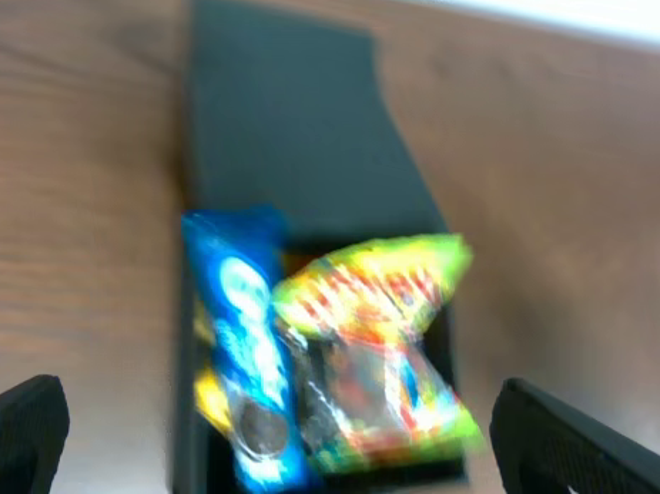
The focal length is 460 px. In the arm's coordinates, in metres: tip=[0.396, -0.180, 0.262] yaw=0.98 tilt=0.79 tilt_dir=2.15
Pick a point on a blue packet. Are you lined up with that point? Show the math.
Blue packet: at (233, 238)
Where the gripper would land if lowered straight down: (140, 372)
Gap right in the picture ≈ 0.036 m
Gap up in the picture ≈ 0.078 m
Picture right, in the arm's axes = (cos(yaw), sin(yaw)) = (cos(0.98), sin(0.98)) = (0.557, 0.830)
Picture up, in the arm's axes = (-sin(yaw), cos(yaw)) = (-0.830, 0.557)
Move = gap right × picture right + gap up × picture up = 0.036 × (0.557, 0.830) + 0.078 × (-0.830, 0.557) = (-0.045, 0.073) m
Target = tip + move = (0.396, -0.180) + (-0.045, 0.073) = (0.351, -0.107) m
Length of the move = √((-0.045)² + 0.073²) = 0.086 m
Lined up (within 0.02 m)? 0.086 ≥ 0.02, so no
